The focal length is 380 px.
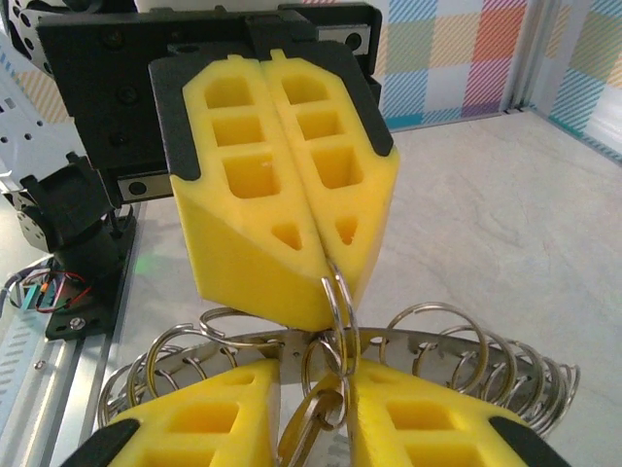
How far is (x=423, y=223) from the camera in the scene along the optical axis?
0.50m

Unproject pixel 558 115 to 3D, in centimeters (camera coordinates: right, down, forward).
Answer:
(47.3, -22.4, 71.0)

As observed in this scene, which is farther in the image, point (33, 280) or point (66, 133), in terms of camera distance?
point (33, 280)

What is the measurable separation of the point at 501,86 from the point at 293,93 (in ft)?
2.76

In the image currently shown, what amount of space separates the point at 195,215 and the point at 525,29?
857mm

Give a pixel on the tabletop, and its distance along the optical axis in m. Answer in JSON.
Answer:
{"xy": [486, 215], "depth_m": 0.504}

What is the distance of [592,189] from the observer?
1.734ft

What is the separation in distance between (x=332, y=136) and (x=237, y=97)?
0.03 meters

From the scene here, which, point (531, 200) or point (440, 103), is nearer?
point (531, 200)

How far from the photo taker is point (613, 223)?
47.5cm

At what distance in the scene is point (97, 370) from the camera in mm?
371

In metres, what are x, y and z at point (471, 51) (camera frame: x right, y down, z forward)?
(0.314, -0.349, 0.719)

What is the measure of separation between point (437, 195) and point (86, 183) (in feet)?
1.45

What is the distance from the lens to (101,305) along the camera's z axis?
0.42 meters

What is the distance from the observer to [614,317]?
37.4cm

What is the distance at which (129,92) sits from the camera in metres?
0.11

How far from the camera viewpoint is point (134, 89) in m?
0.11

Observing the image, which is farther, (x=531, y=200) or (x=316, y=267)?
(x=531, y=200)
